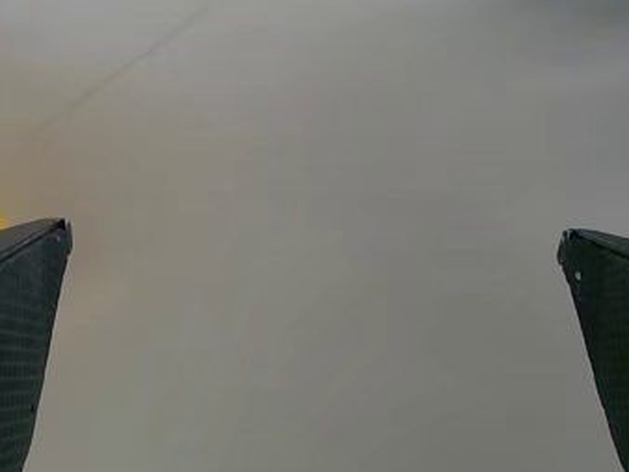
What's the range from the camera to the point at (134,108)?
Options: 21 centimetres | 41 centimetres | 58 centimetres | 30 centimetres

30 centimetres

Quick sanity check: the point at (112,110) more than 40 centimetres out from the camera?
Options: Yes | No

No

Straight-line distance, the point at (618,424) to the point at (112,110)?
Options: 36 centimetres | 25 centimetres

25 centimetres

Is the point at (90,104) more than 20 centimetres from where the picture was taken?
Options: No | Yes

Yes

Taking depth into account, what's the distance between the point at (134,108) and the point at (23,274)?
Options: 46 centimetres | 193 centimetres | 94 centimetres | 23 centimetres

23 centimetres

Estimate the camera's range to the point at (618,424).
Options: 9 centimetres | 2 centimetres | 4 centimetres | 18 centimetres

9 centimetres

